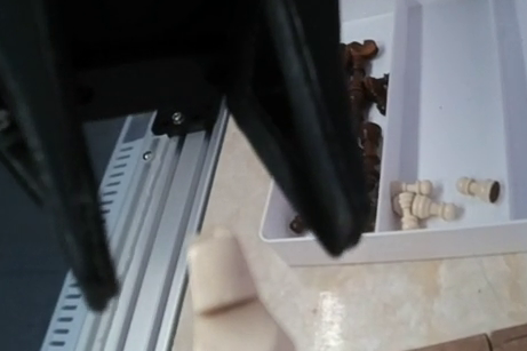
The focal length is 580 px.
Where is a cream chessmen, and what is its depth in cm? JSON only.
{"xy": [485, 189], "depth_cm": 35.9}
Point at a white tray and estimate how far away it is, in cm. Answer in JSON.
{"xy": [505, 46], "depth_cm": 44.4}
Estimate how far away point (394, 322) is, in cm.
34.0
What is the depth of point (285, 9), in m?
0.116
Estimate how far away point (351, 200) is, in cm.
10.3
